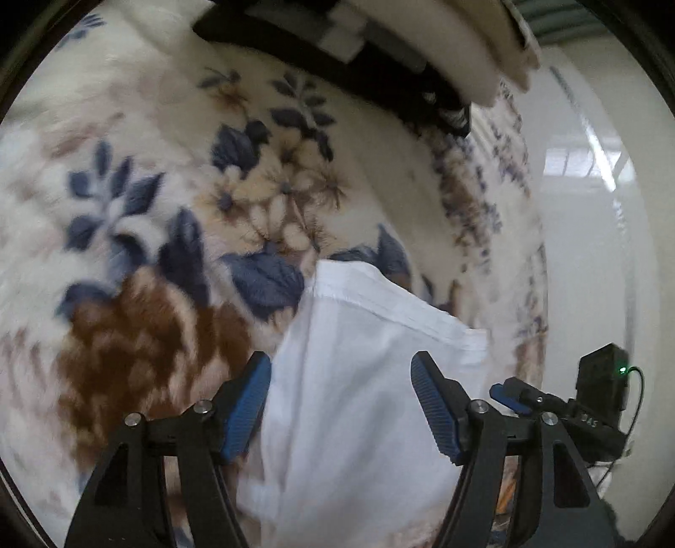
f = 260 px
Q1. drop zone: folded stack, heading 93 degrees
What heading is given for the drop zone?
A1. 93 degrees

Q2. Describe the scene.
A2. A wrist-camera view shows a black gripper with blue finger pads over a piece of white fabric lying on a floral-patterned surface. A stack of dark and light folded fabrics sits at the top, and another dark device with a small green light is at the right. Beyond the floral surface is a pale, shiny area with bright reflections.

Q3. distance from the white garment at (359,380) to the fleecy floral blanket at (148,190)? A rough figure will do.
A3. 0.18 m

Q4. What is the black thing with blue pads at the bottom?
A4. It is a robot gripper with two fingers.

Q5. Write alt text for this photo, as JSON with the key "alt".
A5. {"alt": "Black gripper fingers with blue pads above white fabric on a floral cloth"}

